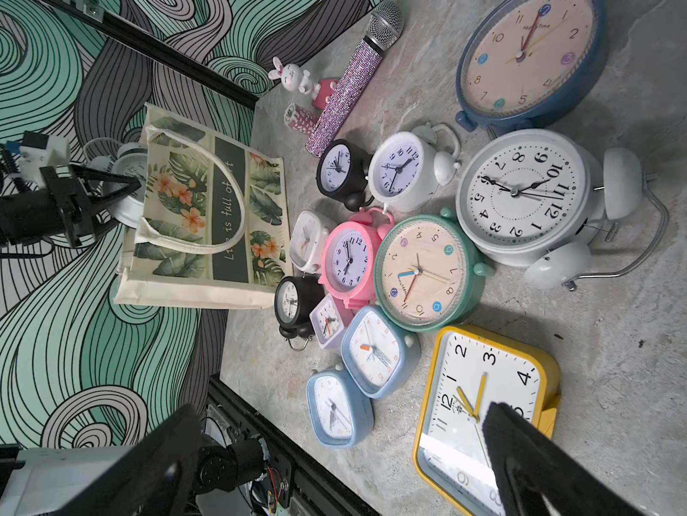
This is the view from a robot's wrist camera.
> For this image, determine the depth of the pale twin-bell alarm clock at (408, 169). (Unit: cm) Round it.
approximately 36 centimeters
> For this image, determine the depth of the yellow clock at (485, 368). (Unit: cm) Round it.
approximately 27 centimeters
> For this image, determine the depth of the bag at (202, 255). (Unit: cm) Round it.
approximately 46 centimeters
